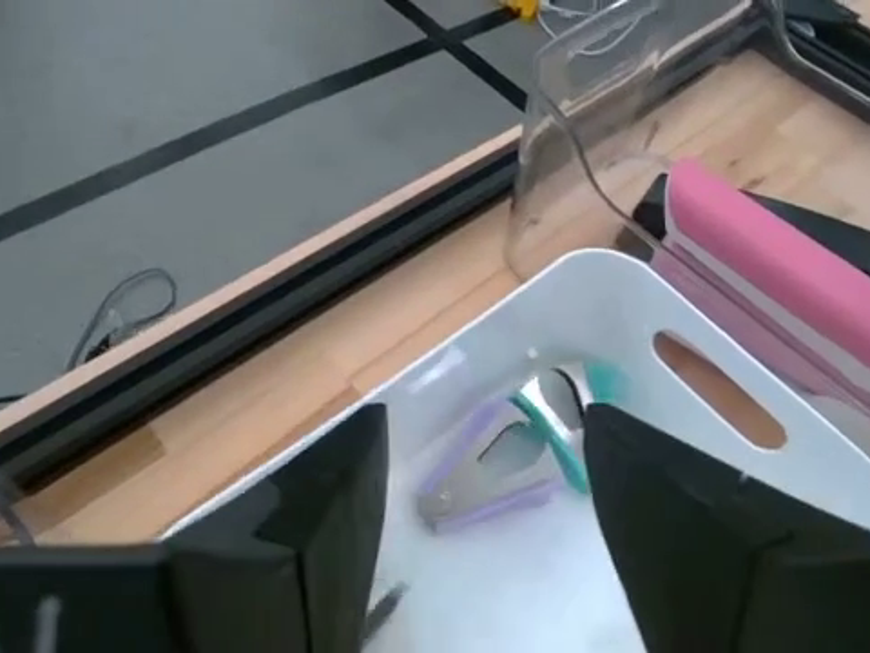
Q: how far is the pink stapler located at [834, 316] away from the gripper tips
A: 7.8 in.
